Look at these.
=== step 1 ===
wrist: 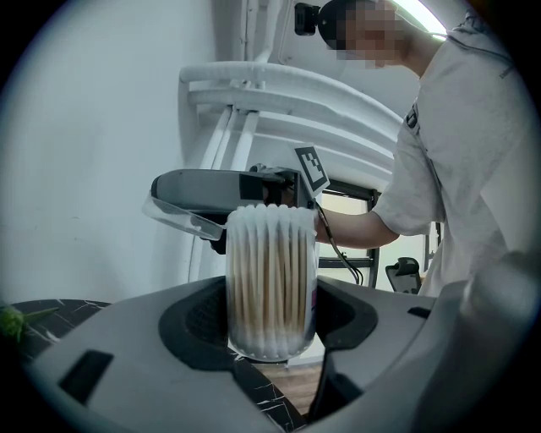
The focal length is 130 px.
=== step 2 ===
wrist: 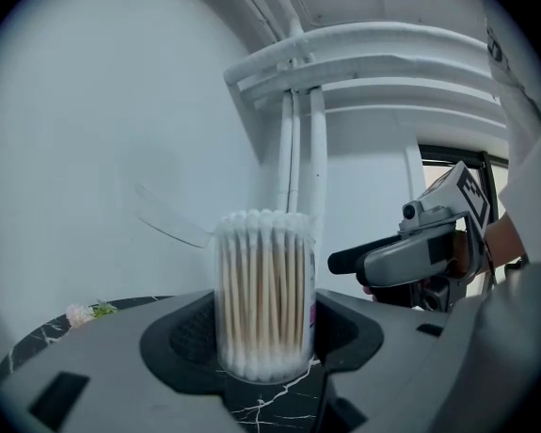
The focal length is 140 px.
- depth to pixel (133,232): 0.398 meters
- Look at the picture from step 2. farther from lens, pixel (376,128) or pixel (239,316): pixel (376,128)
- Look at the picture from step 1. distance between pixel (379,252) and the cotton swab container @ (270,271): 1.904 meters
